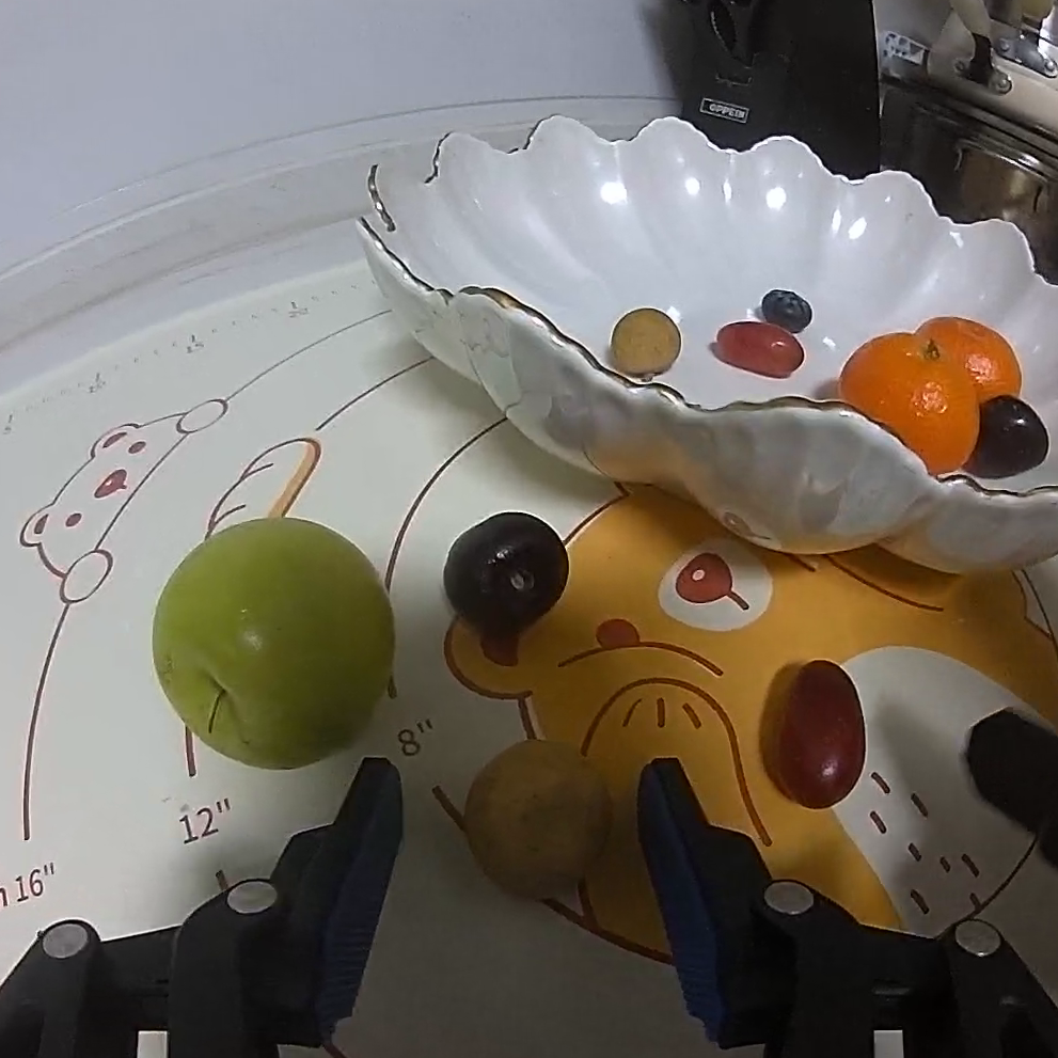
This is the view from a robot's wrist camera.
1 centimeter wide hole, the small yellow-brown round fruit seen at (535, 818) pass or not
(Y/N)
N
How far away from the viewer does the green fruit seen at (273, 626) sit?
10.6 centimeters
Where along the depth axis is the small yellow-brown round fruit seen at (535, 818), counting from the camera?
10.5 centimeters
